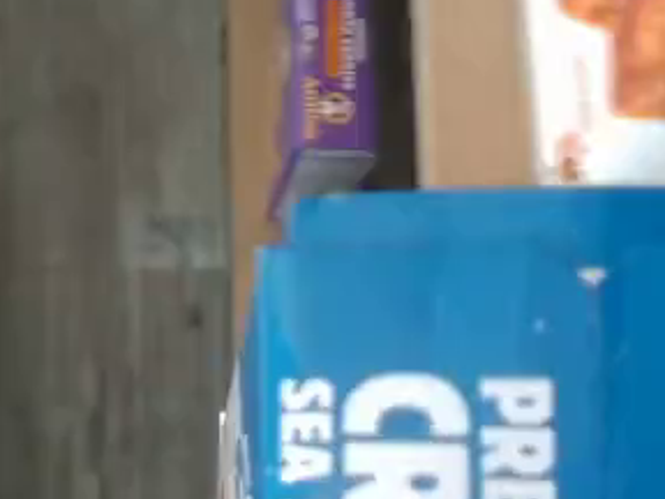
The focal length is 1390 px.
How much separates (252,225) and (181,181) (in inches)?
3.92

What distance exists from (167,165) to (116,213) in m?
0.057

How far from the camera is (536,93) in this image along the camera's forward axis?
35.6 cm

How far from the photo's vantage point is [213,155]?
3.633 feet

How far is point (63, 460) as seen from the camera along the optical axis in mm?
1038

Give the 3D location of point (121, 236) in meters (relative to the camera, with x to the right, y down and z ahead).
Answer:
(-0.166, -0.010, 1.082)

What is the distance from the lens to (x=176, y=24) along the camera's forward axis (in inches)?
44.35

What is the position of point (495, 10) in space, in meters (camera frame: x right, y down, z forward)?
(0.043, -0.063, 0.370)

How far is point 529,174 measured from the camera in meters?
0.363

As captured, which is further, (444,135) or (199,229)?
(199,229)

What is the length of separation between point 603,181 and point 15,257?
2.665 feet

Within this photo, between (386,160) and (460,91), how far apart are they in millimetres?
47

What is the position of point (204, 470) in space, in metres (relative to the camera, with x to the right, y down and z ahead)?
(-0.097, 0.166, 1.053)

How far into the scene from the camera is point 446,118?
1.186 ft

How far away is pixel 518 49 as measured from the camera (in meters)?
0.368

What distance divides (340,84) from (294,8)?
5.8 cm

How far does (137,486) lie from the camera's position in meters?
1.042

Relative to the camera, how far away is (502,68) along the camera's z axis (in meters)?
0.366

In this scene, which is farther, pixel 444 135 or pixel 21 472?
pixel 21 472

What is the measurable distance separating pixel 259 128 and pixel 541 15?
27.68 inches
